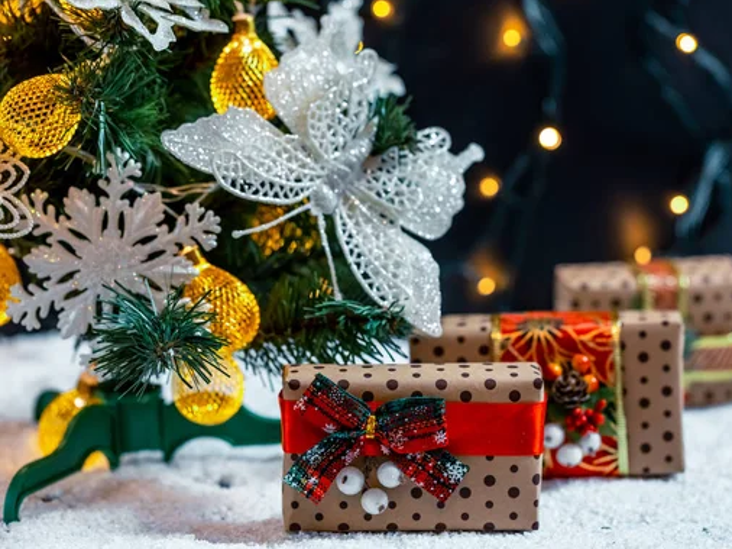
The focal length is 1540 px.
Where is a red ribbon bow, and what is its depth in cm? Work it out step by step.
Location: (373, 438)
Opposite edges: (297, 412), (466, 465)
Size in pixels = sqrt((466 - 297)**2 + (465 - 412)**2) = 177 px
True size ~ 8.2 cm
Depth = focal length * true size / size in pixels = 1540 * 8.2 / 177 = 71.3 cm
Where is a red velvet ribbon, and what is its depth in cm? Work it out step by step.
Location: (459, 430)
Opposite edges: (282, 430), (543, 428)
Size in pixels = sqrt((543 - 282)**2 + (430 - 428)**2) = 261 px
True size ~ 12.2 cm
Depth = focal length * true size / size in pixels = 1540 * 12.2 / 261 = 72.0 cm
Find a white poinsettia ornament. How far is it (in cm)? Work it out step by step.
Location: (339, 174)
Opposite edges: (229, 110), (437, 267)
Size in pixels = sqrt((437 - 229)**2 + (267 - 110)**2) = 261 px
True size ~ 12.7 cm
Depth = focal length * true size / size in pixels = 1540 * 12.7 / 261 = 74.9 cm
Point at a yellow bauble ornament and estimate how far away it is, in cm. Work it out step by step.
Location: (242, 71)
Opposite edges: (239, 107), (248, 15)
Size in pixels = sqrt((248 - 239)**2 + (107 - 15)**2) = 92 px
True size ~ 4.4 cm
Depth = focal length * true size / size in pixels = 1540 * 4.4 / 92 = 73.7 cm
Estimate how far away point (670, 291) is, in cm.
91.5
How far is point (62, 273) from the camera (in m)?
0.717
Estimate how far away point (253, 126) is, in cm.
72.5
